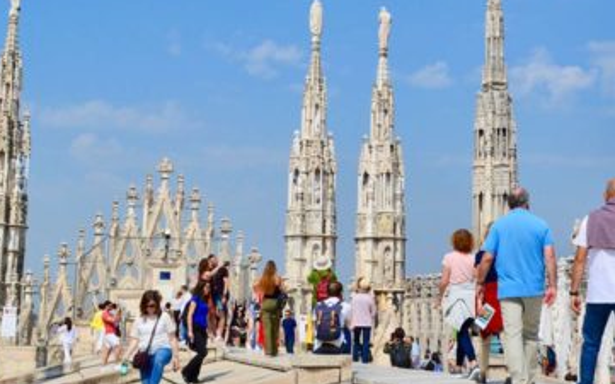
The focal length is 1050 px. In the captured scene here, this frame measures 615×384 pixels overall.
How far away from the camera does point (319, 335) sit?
42.0 ft

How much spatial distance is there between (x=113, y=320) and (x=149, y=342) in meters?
11.5

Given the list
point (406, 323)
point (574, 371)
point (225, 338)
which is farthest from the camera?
point (406, 323)

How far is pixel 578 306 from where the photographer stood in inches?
392

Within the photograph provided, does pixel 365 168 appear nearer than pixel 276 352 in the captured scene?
No

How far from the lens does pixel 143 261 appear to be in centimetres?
4137

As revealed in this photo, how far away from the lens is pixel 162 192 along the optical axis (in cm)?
4200

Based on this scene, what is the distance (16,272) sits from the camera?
42403mm

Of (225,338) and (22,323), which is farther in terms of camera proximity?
(22,323)

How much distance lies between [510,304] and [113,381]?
12091mm

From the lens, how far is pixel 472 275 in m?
11.4

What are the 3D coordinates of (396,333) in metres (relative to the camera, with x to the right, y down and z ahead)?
(1.83, 2.89, 21.79)

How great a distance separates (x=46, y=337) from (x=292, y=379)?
2654 cm

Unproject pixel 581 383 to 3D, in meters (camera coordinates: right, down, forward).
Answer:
(1.98, 1.38, 7.57)

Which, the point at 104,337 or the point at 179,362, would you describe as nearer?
the point at 179,362

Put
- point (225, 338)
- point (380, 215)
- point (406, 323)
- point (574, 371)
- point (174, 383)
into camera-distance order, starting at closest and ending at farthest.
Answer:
point (174, 383), point (574, 371), point (225, 338), point (406, 323), point (380, 215)

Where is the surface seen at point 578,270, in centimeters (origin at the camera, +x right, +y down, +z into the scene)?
(213, 62, 820)

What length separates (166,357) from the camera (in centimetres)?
1304

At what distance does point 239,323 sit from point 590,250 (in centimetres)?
2218

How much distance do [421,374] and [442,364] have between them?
13.1 metres

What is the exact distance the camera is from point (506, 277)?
28.6ft

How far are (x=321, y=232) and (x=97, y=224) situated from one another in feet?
27.6

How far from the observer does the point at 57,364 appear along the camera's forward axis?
30933mm
